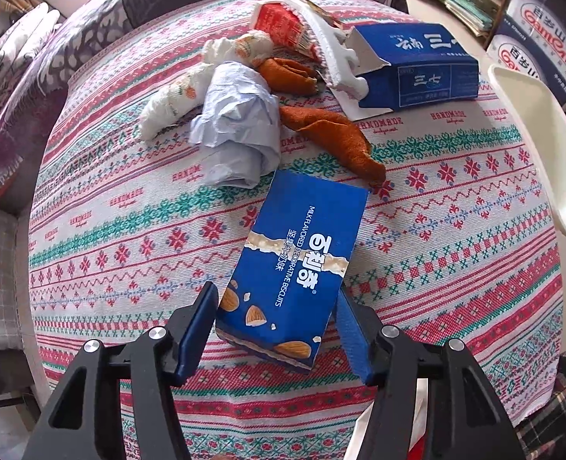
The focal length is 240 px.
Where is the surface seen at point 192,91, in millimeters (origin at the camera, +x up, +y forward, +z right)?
(108, 153, -70)

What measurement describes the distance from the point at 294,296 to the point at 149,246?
0.115 metres

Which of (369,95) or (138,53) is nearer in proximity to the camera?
(369,95)

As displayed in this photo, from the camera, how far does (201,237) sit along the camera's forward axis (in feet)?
0.489

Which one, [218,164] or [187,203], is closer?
[218,164]

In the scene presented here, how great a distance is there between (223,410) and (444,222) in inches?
7.64

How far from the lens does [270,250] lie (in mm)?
112

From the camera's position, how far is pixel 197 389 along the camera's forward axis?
0.417 feet

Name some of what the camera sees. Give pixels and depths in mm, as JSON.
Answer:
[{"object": "biscuit box", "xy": [298, 264], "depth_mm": 108}]

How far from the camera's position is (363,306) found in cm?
9.3

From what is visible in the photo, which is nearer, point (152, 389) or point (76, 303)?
point (152, 389)

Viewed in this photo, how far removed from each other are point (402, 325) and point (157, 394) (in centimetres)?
13.0

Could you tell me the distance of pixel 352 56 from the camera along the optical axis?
0.400 ft

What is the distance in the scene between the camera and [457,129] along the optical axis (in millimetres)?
140

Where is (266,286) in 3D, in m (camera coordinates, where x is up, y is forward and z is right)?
(-0.026, 0.108, -0.008)

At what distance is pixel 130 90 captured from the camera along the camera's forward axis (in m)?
0.194

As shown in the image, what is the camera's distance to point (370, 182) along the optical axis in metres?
0.142

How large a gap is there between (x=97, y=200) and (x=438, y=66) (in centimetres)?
31.3
